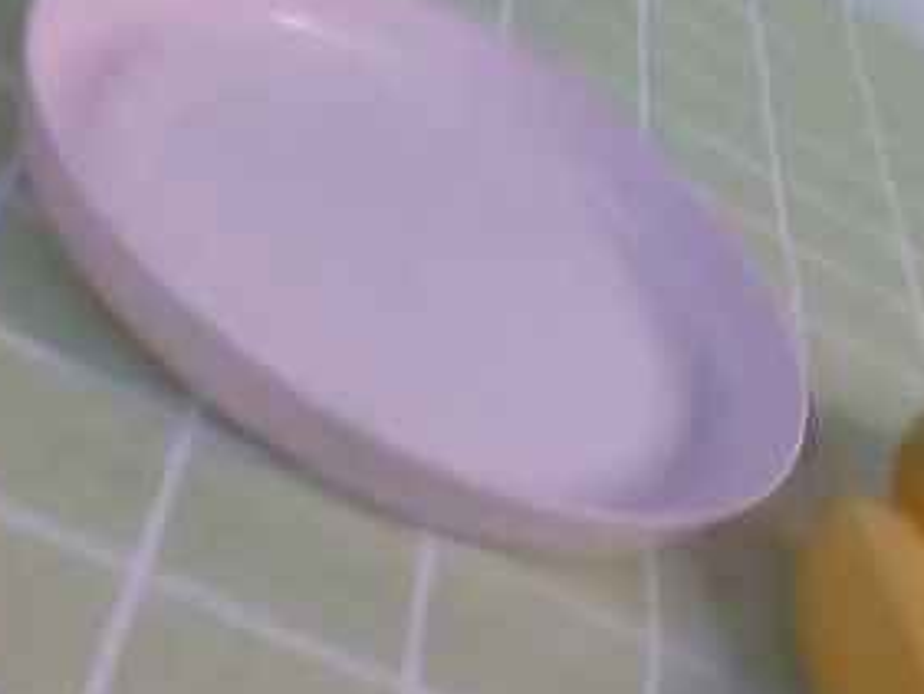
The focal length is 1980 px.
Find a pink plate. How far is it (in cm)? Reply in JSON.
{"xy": [402, 254], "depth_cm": 43.1}
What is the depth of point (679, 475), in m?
0.41
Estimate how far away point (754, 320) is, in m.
0.47
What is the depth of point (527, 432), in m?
0.40
